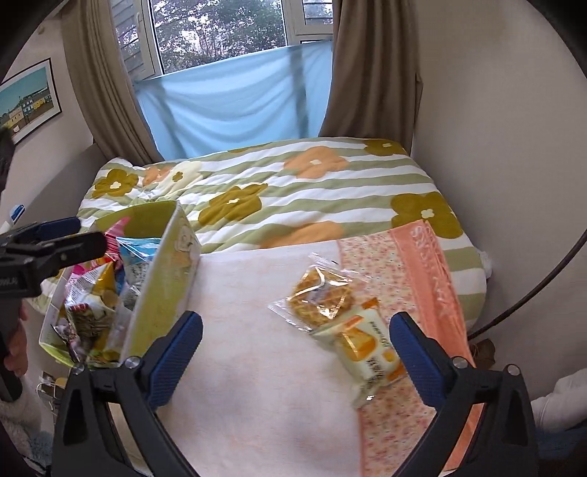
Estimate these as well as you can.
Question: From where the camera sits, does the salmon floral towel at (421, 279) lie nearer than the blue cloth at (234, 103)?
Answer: Yes.

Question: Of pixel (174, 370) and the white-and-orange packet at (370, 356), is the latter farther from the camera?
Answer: Yes.

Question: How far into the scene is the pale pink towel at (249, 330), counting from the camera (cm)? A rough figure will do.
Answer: About 25 cm from the camera.

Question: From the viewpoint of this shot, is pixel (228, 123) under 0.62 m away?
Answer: No.

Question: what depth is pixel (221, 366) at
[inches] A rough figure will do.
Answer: Estimated at 9 in.

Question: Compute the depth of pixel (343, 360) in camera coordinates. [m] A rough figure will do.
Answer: About 0.19 m.

